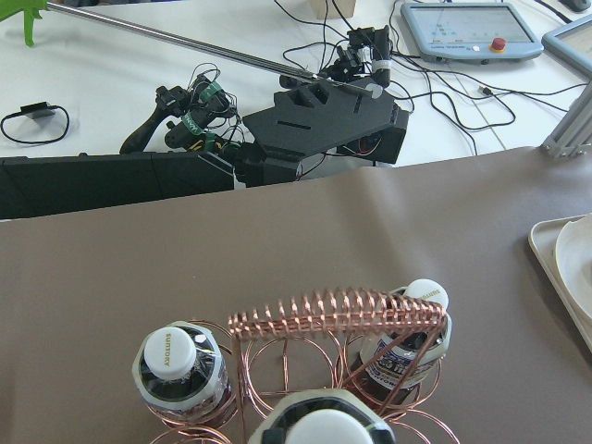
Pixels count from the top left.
- the cap @ <169, 349> real width: 4 centimetres
- the cap @ <169, 349> camera distance: 32 centimetres
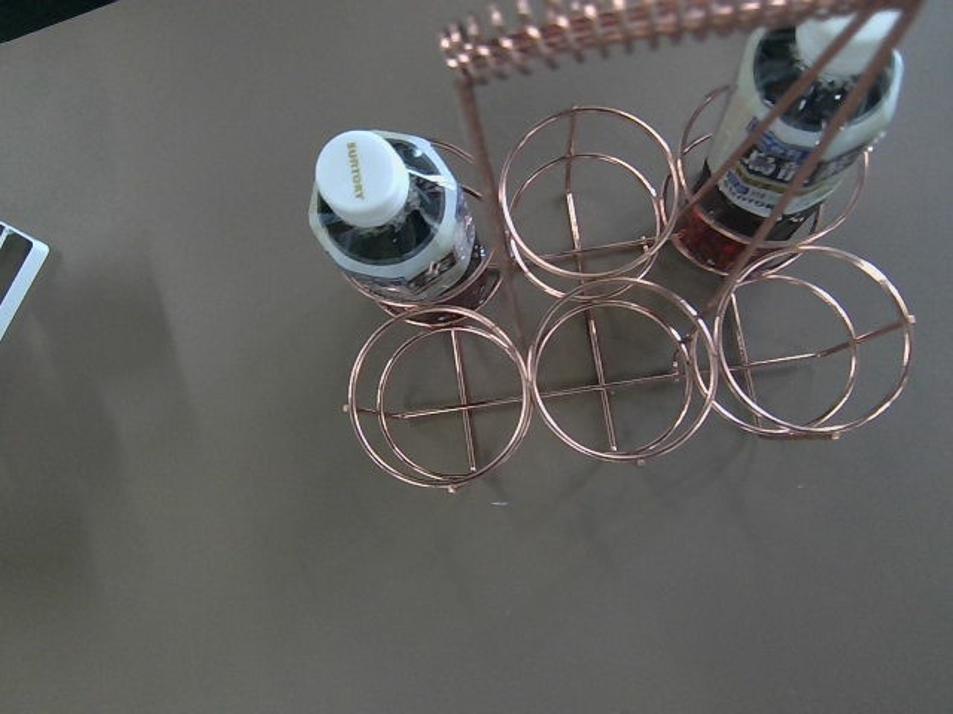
- the cap @ <362, 177> camera distance: 22 centimetres
